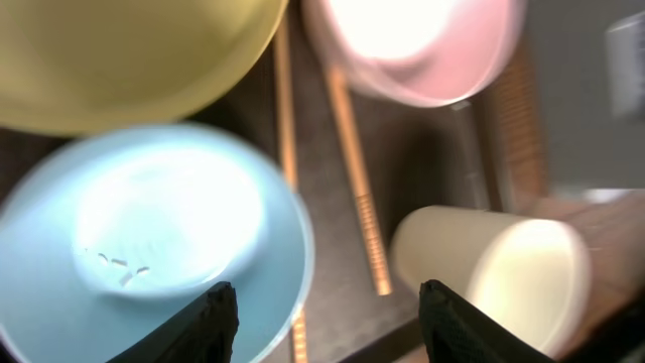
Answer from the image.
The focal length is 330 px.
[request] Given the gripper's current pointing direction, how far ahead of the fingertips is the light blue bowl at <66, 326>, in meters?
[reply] 0.026 meters
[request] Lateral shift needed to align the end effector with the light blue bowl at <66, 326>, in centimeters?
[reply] 11.0 centimeters left
